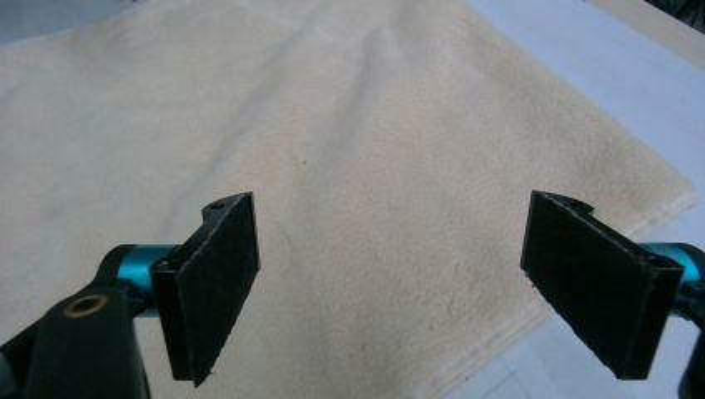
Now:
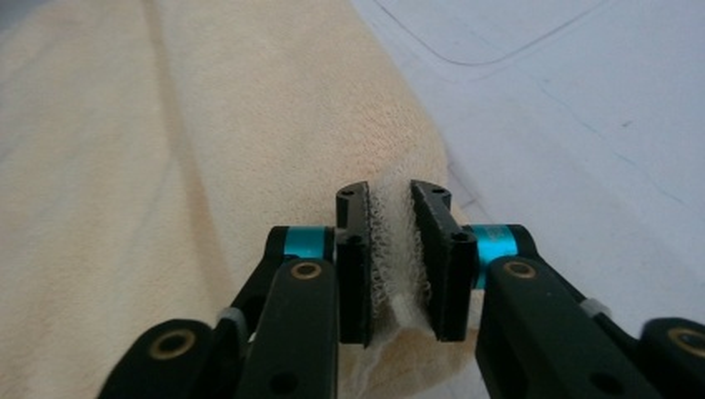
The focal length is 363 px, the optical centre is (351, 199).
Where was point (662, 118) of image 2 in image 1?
hidden
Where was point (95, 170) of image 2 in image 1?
[77, 224]
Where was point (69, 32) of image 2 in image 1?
[36, 73]
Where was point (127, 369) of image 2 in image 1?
on the gripper
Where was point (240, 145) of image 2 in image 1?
hidden
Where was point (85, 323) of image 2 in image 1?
hidden
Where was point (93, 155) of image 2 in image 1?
[74, 208]
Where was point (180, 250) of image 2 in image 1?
hidden
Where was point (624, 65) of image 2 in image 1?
[536, 168]
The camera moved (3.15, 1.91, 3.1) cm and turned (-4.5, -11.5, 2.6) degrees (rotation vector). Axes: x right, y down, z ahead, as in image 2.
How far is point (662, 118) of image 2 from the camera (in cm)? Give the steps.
Match in image 1: hidden, so can't triangulate
Depth by eye ≈ 14.7 cm
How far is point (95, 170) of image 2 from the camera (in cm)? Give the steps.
Match in image 1: (77, 224)
Lens distortion: small
With the camera's turn undone = (77, 224) rotated by (4.5, 11.5, -2.6) degrees = (179, 204)
Shift in x = 179 − 95 = 84 px
Pixels from centre = 179 − 351 = -172 px
Depth = (focal length × move right − pixels from centre × move ahead) / shift = (363 × 3.15 − (-172) × 3.1) / 84 = (1143.45 − (-533.2)) / 84 = 1676.65 / 84 = 20.0 cm
